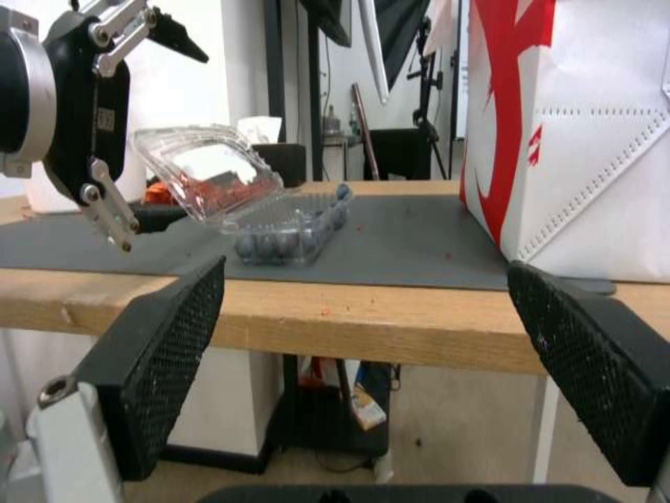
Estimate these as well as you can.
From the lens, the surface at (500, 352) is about 21 centimetres away.
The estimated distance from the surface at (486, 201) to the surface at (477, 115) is 8 centimetres.
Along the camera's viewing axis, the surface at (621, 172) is 24 centimetres out.
